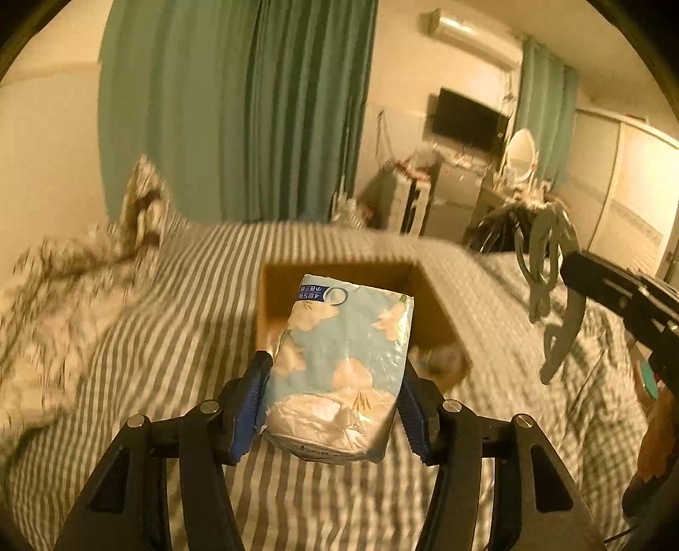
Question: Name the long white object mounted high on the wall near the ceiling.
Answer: air conditioner

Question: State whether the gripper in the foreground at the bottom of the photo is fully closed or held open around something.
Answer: The gripper is held partly open around a flower-patterned package.

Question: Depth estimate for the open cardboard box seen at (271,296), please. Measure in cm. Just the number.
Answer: 35.7

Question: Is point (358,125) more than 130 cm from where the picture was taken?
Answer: Yep.

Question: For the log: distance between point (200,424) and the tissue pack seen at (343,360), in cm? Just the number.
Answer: 5.4

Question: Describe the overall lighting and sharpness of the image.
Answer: dim, warm and slightly blurry

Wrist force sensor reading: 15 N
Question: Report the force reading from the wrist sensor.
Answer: The wrist force sensor reads 15 N.

